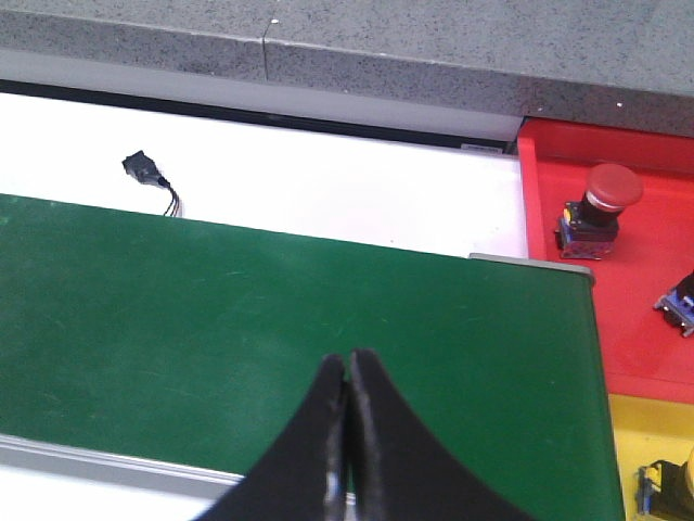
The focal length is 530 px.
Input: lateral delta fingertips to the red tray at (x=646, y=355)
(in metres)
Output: To be in line with the red tray at (x=646, y=355), the fingertips should slide 0.205 metres right.
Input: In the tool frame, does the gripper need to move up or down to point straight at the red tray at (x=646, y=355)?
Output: In gripper coordinates, pointing straight at the red tray at (x=646, y=355) requires the gripper to move down.
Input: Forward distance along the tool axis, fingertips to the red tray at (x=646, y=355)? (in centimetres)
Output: The gripper's remaining advance to be level with the red tray at (x=646, y=355) is 21.6 centimetres.
